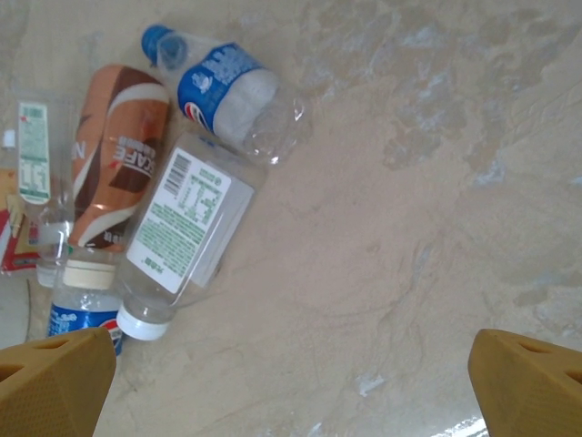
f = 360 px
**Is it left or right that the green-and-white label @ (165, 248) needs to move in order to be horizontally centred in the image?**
Right.

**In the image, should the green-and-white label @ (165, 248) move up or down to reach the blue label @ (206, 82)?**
Up.

